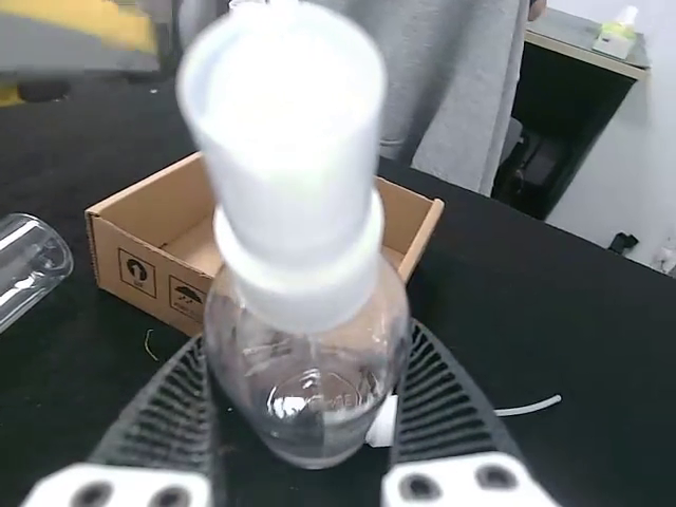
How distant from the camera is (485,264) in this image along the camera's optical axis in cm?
35.2

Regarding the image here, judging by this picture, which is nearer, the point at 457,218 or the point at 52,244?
the point at 52,244

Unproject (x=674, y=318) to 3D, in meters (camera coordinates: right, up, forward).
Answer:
(0.249, -0.051, 0.349)

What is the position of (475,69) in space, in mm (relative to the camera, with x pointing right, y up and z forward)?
(167, 208, 560)

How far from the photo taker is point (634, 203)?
4.681 ft

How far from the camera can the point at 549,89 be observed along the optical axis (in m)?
1.33

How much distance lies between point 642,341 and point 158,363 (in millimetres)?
307

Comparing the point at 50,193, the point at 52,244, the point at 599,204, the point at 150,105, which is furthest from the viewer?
the point at 599,204

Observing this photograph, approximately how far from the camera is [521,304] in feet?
1.07

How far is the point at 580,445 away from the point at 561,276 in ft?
0.46

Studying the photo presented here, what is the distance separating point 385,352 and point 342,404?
1.4 centimetres

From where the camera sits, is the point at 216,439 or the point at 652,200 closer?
the point at 216,439

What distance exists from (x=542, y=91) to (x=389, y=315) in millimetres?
1435

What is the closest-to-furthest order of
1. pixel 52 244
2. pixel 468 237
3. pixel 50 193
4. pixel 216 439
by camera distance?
pixel 216 439 < pixel 52 244 < pixel 50 193 < pixel 468 237

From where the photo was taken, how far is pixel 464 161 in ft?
2.06

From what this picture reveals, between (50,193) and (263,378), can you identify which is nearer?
(263,378)

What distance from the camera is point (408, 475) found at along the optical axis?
7.7 cm

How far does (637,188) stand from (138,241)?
1.54m

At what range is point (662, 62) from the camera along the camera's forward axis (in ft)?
4.15

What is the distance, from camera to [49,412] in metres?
0.21

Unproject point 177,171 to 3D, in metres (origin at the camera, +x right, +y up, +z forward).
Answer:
(-0.092, 0.046, 0.288)

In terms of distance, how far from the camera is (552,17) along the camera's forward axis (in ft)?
4.31

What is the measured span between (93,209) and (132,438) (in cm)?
18.1
